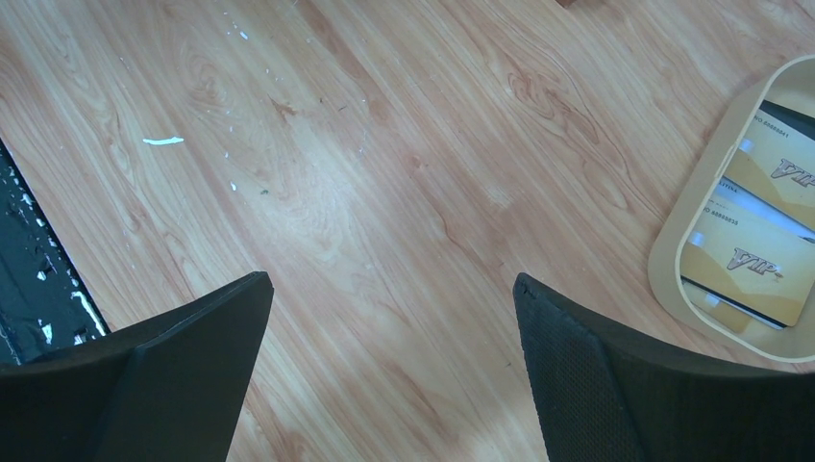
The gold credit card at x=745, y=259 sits 10.3 inches from the gripper's fingertips.
